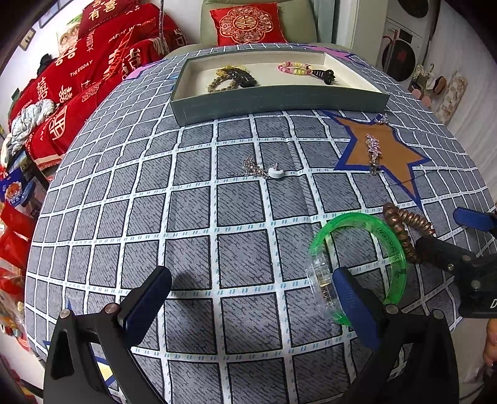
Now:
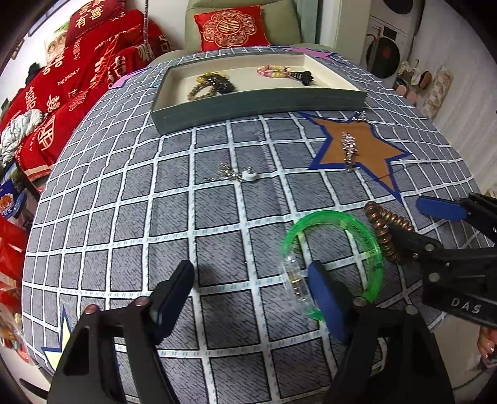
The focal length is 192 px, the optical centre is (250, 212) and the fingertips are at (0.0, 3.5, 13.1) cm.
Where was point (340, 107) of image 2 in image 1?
[362, 108]
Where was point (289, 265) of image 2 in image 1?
[318, 268]
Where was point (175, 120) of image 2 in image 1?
[196, 111]
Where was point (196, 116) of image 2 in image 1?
[217, 108]
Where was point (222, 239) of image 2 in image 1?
[246, 238]
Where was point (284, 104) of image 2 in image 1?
[308, 101]
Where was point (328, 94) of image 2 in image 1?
[351, 94]
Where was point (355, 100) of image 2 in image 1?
[377, 102]
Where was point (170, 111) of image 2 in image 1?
[190, 102]
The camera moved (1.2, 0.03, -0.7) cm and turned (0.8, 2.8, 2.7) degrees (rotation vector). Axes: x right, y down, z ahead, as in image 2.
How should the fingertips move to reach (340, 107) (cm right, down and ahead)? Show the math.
Same point in image 1: (362, 108)
Lens distortion: too large to triangulate
Estimated depth ≈ 21.7 cm
Right of the camera ≈ 12.5 cm
Down from the camera ≈ -14.7 cm
Offset = (right, down, depth) − fingertips = (12.5, -14.7, 21.7) − (0.0, 3.5, 13.1) = (12.5, -18.2, 8.6) cm
Between the fingers? no
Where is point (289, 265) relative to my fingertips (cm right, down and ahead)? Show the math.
Same point in image 1: (318, 268)
Lens distortion: too large to triangulate
Estimated depth ≈ 11.5 cm
Right of the camera = (x − centre x) × depth / focal length = (289 − 250) × 11.5 / 192 = 2.3 cm
Down from the camera = (y − centre y) × depth / focal length = (265 − 212) × 11.5 / 192 = 3.2 cm
Offset = (right, down, depth) − fingertips = (2.3, 3.2, 11.5) − (0.0, 3.5, 13.1) = (2.3, -0.3, -1.6) cm
Between the fingers? maybe
